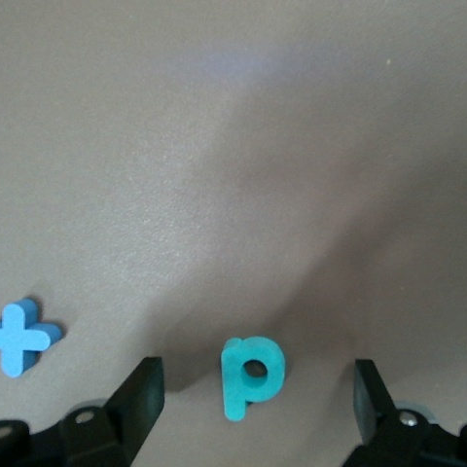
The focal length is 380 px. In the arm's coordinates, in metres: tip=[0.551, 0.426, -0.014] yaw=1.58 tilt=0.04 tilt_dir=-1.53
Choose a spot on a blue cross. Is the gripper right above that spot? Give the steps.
Blue cross: at (17, 336)
Where the gripper would land: (261, 372)
Error right in the image ≈ -0.093 m
Error up in the image ≈ 0.024 m
Image right, in the arm's axes = (cos(yaw), sin(yaw)) = (cos(1.58), sin(1.58)) = (-0.009, 1.000)
Image up, in the arm's axes = (-sin(yaw), cos(yaw)) = (-1.000, -0.009)
Move = error right × image right + error up × image up = -0.093 × (-0.009, 1.000) + 0.024 × (-1.000, -0.009) = (-0.023, -0.093) m
Target = tip + move = (0.551, 0.426) + (-0.023, -0.093) = (0.528, 0.333) m
Distance to move = √((-0.023)² + (-0.093)²) = 0.096 m
Lined up (within 0.02 m)? 0.096 ≥ 0.02, so no
